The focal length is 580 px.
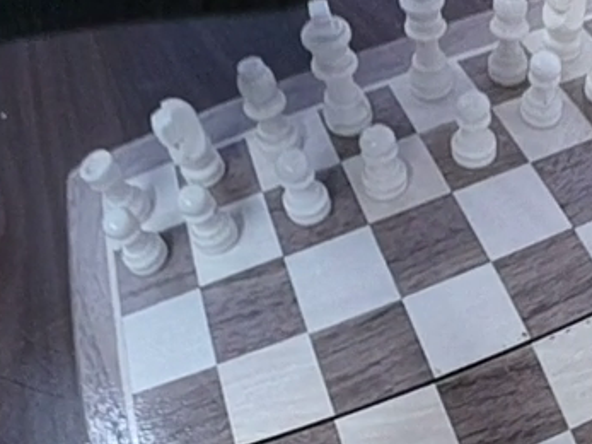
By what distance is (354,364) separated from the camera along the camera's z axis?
0.167 meters

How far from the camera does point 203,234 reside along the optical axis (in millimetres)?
194

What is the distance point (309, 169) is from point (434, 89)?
0.067 m

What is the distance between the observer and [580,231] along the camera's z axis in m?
0.172

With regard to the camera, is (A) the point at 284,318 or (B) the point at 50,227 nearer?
(A) the point at 284,318

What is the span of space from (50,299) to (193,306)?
0.090m

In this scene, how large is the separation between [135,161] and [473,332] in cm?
15.2

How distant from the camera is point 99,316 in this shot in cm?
19.8

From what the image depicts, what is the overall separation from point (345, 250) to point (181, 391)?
70mm

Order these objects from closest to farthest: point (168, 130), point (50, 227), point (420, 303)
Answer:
point (420, 303) → point (168, 130) → point (50, 227)

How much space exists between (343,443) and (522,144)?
120 millimetres

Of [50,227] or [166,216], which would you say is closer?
[166,216]

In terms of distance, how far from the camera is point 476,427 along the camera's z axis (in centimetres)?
14.7

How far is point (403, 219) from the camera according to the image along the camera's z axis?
0.190 metres

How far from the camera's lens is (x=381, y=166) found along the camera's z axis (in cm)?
18.6

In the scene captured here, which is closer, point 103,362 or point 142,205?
point 103,362

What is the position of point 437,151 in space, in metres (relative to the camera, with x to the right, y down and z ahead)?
(0.051, -0.026, 0.203)

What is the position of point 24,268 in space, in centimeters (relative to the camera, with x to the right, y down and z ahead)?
(-12.9, 2.1, 25.5)

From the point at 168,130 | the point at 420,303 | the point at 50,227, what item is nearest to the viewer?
the point at 420,303

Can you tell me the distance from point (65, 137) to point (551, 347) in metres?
0.262

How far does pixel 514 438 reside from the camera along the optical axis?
143mm

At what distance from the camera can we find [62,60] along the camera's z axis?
0.348 m

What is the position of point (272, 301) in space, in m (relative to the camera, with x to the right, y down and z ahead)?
(-0.008, 0.025, 0.185)
